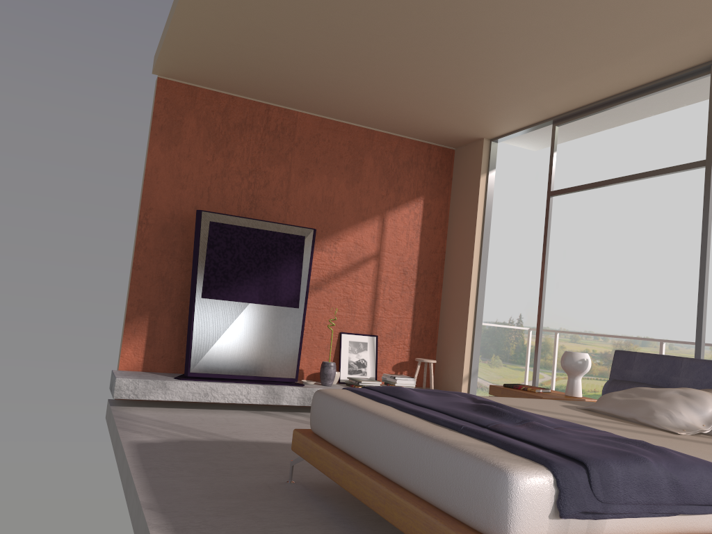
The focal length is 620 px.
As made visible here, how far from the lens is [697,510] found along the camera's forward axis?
2257mm

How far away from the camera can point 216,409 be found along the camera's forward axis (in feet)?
19.0

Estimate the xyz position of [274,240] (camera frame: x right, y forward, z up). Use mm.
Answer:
(-800, 6090, 258)

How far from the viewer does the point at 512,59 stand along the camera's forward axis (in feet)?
16.1

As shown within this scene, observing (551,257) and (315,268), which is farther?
(551,257)

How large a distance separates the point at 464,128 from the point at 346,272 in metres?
2.04

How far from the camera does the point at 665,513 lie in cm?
220

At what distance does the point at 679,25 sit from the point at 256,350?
433 cm

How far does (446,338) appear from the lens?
23.4 feet

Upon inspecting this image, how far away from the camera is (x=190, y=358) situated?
5.65 metres

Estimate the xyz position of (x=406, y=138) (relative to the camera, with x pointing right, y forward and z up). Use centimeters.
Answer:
(59, 721, 150)

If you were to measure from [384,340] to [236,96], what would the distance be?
10.2ft

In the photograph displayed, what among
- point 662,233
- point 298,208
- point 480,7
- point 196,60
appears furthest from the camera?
point 662,233

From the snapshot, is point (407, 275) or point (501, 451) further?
point (407, 275)

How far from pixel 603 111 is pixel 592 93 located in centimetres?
28

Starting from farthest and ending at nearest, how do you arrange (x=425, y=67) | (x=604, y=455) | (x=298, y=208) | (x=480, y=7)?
1. (x=298, y=208)
2. (x=425, y=67)
3. (x=480, y=7)
4. (x=604, y=455)

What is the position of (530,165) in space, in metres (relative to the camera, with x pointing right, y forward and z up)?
(6.66, 23.47, 3.88)

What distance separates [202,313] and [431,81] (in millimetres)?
2971

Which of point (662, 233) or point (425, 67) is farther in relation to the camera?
point (662, 233)

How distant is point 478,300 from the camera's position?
6.83 metres

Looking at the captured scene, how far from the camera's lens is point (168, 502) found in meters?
3.02

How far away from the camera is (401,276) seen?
23.4 feet

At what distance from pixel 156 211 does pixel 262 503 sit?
3.65 m
